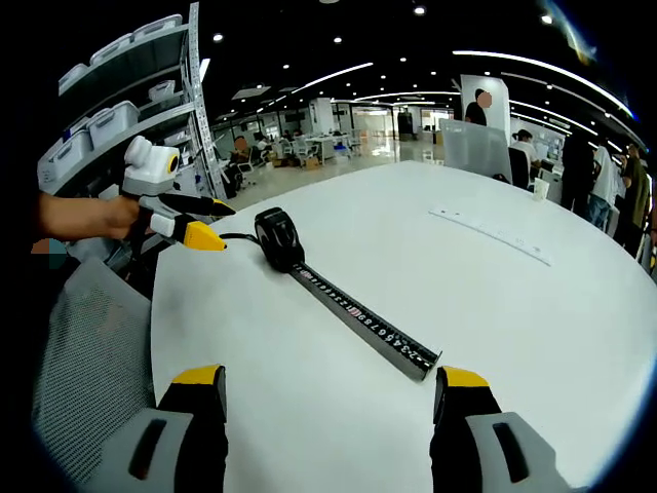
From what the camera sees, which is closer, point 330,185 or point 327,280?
point 327,280

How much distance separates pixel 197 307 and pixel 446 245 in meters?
0.409

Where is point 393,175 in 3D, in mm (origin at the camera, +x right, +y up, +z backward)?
(228, 318, -727)

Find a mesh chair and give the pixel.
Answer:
(83,340)

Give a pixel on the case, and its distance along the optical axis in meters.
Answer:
(278, 234), 0.296 meters

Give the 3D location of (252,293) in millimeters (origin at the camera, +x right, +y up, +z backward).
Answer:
(-113, -44, -293)

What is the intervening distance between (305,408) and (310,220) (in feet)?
1.243

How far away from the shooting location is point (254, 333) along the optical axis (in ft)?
0.764

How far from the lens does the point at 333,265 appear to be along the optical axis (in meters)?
0.322

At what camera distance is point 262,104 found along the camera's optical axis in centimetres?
456.8

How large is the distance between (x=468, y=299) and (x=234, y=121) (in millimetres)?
6456

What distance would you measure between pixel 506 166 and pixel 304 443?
1367 mm

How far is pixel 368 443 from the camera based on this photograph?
0.409ft

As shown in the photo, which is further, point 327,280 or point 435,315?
point 327,280

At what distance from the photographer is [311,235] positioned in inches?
16.01

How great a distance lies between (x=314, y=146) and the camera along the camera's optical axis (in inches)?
180.19

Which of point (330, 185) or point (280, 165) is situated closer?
point (330, 185)

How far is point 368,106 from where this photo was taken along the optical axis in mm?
4759

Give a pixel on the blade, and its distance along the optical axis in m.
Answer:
[359, 313], 0.227 m

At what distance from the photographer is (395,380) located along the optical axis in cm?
16.8
